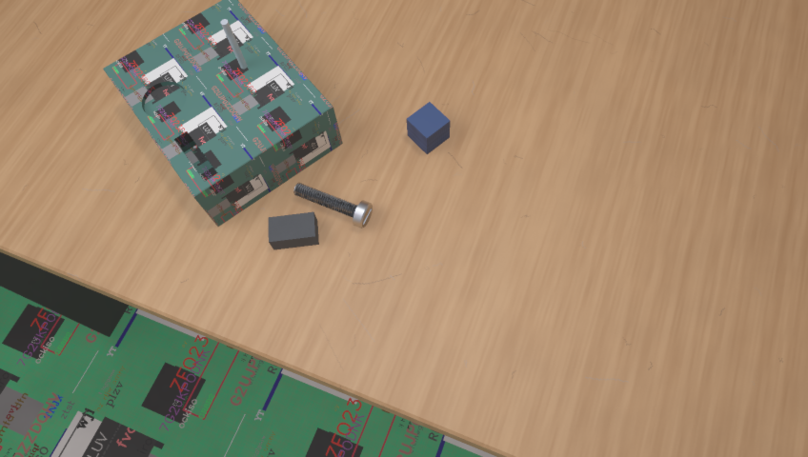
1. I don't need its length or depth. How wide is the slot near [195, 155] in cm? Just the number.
1.0
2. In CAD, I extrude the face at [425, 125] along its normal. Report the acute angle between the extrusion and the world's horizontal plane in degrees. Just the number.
90
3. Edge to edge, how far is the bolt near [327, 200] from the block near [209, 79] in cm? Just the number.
1.3
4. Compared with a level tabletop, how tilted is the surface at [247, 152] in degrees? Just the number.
0
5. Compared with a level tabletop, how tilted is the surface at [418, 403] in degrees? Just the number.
0
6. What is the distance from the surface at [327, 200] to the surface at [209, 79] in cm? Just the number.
12.1
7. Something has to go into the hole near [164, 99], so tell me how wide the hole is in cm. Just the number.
3.1
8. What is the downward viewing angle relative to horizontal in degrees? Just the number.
66
